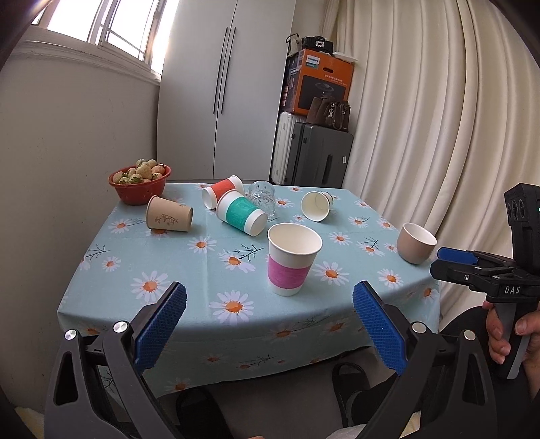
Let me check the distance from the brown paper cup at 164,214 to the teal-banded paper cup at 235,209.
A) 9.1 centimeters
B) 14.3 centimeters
B)
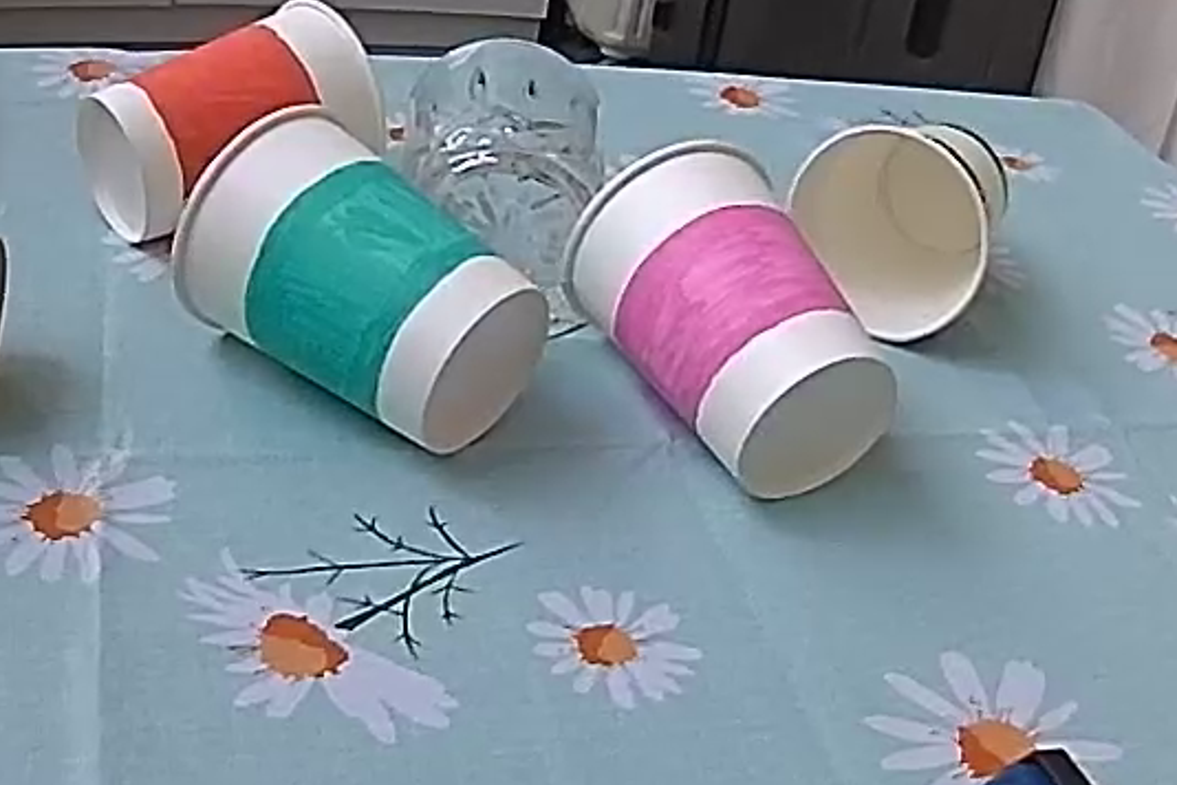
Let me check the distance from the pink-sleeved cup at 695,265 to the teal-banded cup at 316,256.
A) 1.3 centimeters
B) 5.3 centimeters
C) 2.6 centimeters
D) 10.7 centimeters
D)
